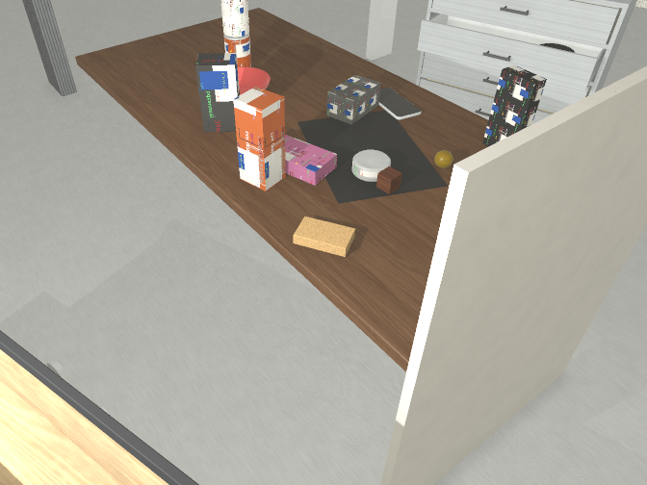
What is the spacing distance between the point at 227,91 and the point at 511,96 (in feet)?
2.13

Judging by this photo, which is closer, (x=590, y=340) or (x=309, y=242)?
(x=309, y=242)

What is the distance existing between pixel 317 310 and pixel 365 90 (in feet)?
2.36

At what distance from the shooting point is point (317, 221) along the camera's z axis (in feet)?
3.56

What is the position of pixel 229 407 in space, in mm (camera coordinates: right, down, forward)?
(-260, 456, 1498)

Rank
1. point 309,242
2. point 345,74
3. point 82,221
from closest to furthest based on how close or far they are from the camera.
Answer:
1. point 309,242
2. point 345,74
3. point 82,221

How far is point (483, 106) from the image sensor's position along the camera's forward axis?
2329mm

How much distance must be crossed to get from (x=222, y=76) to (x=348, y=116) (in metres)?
0.33

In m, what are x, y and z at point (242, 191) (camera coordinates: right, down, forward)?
(-0.179, -0.113, 1.191)

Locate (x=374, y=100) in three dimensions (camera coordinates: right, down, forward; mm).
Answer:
(132, -374, 1455)

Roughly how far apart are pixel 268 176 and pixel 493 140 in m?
0.55

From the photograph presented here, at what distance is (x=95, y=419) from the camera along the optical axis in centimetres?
60.2

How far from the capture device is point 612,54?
6.888 feet

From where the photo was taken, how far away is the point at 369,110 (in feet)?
4.77

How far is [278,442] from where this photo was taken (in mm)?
1430

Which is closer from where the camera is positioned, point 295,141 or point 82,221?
point 295,141

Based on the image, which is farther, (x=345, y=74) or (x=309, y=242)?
(x=345, y=74)

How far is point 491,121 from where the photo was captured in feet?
4.30

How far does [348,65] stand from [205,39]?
50.5 cm

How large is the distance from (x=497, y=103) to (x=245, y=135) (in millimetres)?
585

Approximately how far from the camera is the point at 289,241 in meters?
1.07

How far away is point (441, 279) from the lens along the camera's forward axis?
70.8cm

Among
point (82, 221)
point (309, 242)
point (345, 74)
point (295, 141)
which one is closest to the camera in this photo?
point (309, 242)
